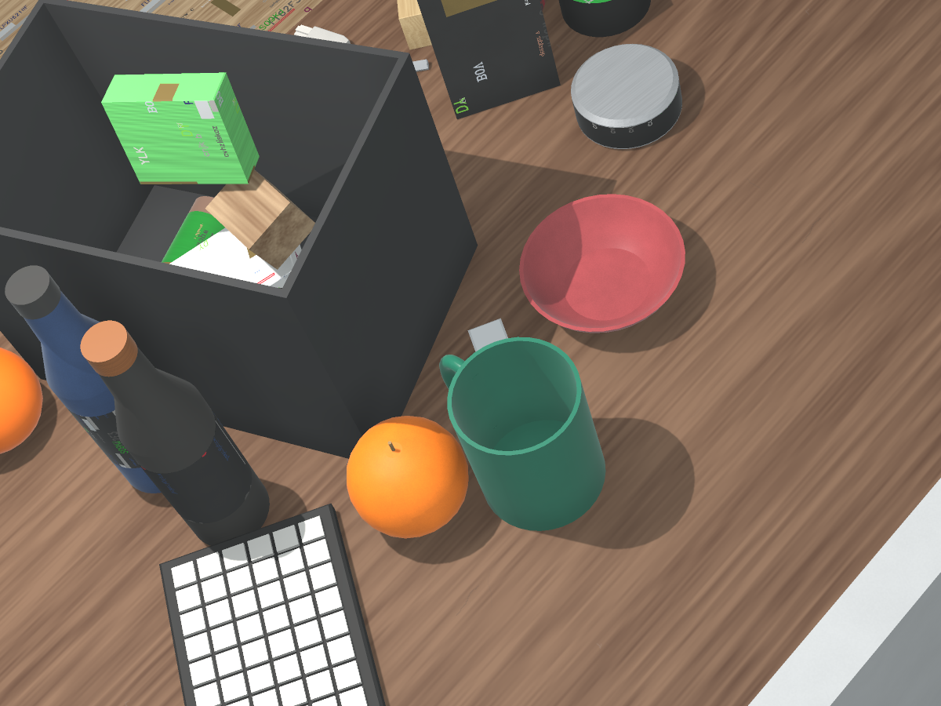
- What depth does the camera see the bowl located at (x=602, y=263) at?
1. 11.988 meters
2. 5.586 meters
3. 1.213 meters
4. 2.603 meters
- 3. 1.213 meters
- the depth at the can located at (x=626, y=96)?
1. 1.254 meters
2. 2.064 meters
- 1. 1.254 meters
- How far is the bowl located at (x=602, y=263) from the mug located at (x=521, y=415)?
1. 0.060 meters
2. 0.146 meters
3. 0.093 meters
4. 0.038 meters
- 2. 0.146 meters
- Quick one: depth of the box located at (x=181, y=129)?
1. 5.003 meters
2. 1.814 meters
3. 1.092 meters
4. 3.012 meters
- 3. 1.092 meters
